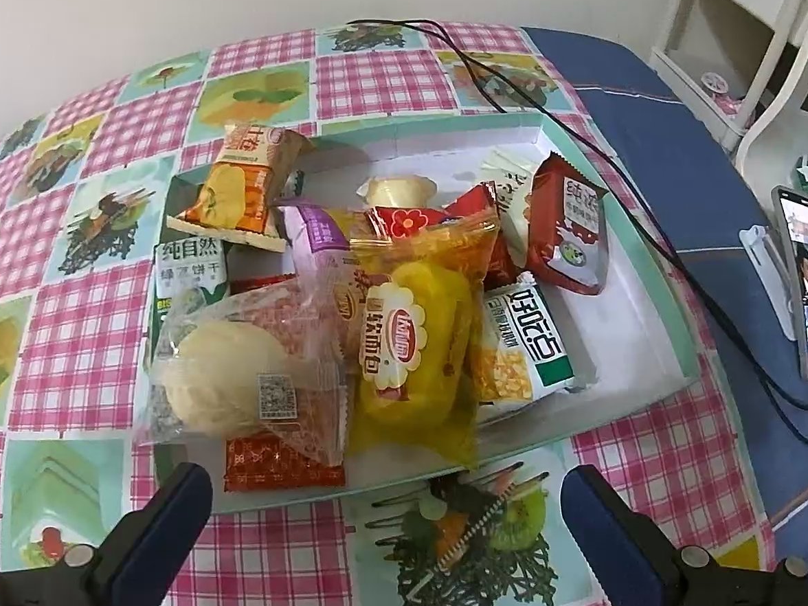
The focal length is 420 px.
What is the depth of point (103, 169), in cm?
31.6
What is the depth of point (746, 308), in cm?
23.9
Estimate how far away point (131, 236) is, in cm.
27.9
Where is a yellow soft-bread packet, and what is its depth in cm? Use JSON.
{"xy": [422, 299], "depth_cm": 16.7}
